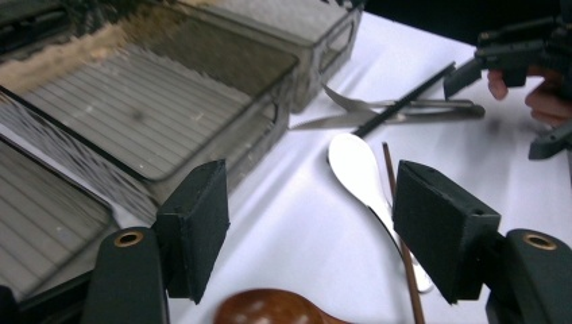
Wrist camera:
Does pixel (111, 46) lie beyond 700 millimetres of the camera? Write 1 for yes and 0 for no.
0

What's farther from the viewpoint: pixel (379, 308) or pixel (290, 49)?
Pixel (290, 49).

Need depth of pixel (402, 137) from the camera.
297 millimetres.

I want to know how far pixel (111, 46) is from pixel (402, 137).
351 millimetres.

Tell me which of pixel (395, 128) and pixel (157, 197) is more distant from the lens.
Pixel (395, 128).

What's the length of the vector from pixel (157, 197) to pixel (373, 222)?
159 millimetres.

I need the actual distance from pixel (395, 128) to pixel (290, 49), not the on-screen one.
137 millimetres.

